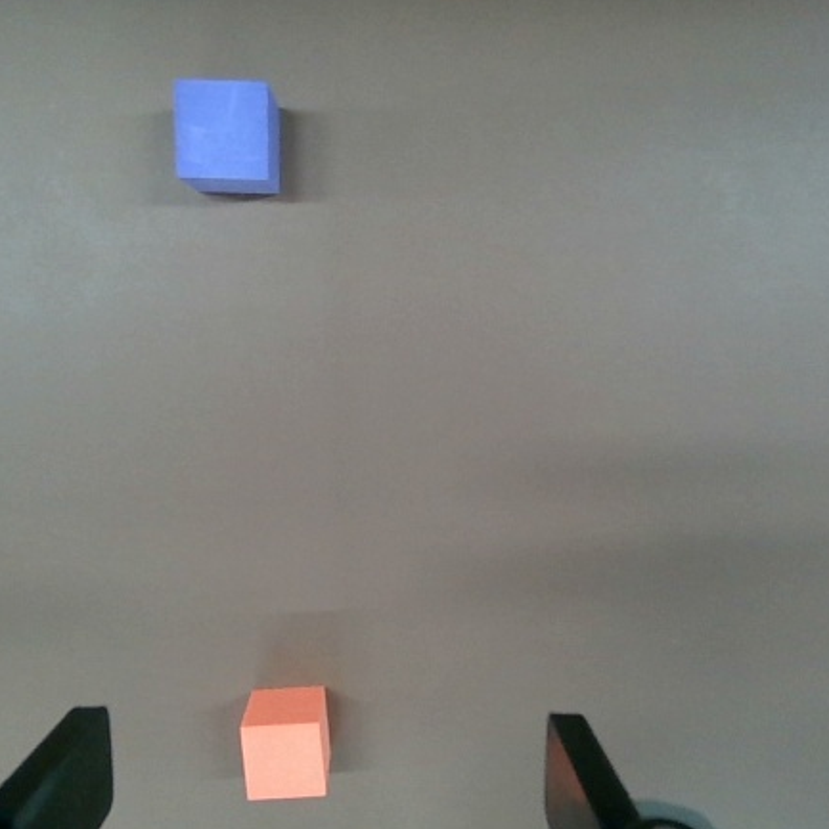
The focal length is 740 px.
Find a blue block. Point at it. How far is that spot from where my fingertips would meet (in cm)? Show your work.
Where the fingertips would meet: at (335, 726), depth ~ 16.4 cm
Blue block: at (228, 119), depth ~ 47.1 cm
Ahead = object depth - fingertip depth = 47.1 - 16.4 = 30.7 cm
Right of the fingertips ~ -8.8 cm
Down from the fingertips ~ -27.5 cm
Distance = sqrt(ahead**2 + right**2 + down**2) = sqrt(30.7**2 + (-8.8)**2 + (-27.5)**2) = 42.1 cm
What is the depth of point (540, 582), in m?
0.599
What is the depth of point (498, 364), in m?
0.565
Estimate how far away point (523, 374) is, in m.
0.567
